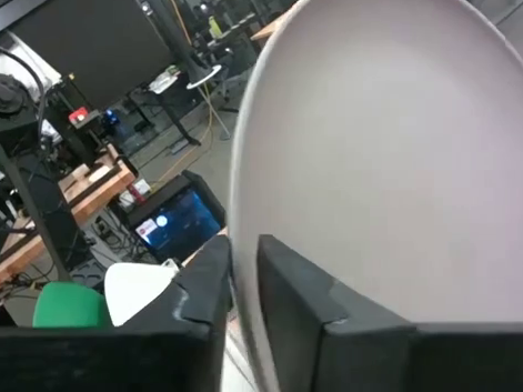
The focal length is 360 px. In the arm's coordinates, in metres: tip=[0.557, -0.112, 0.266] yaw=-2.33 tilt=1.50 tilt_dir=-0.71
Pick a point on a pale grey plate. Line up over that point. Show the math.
Pale grey plate: at (399, 171)
Spot straight below the gripper: (254, 249)
Gap right in the image ≈ 0.059 m
Gap up in the image ≈ 0.056 m
Image right, in the arm's axes = (cos(yaw), sin(yaw)) = (cos(-2.33), sin(-2.33)) = (-0.688, -0.725)
Image up, in the arm's axes = (-sin(yaw), cos(yaw)) = (0.725, -0.688)
Move = gap right * image right + gap up * image up = 0.059 * (-0.688, -0.725) + 0.056 * (0.725, -0.688) = (0.000, -0.081) m
New position = tip + move = (0.557, -0.112) + (0.000, -0.081) = (0.557, -0.193) m
Length of the move = sqrt(0.000^2 + (-0.081)^2) = 0.081 m
Already lined up (within 0.02 m)? 0.081 >= 0.02, so no
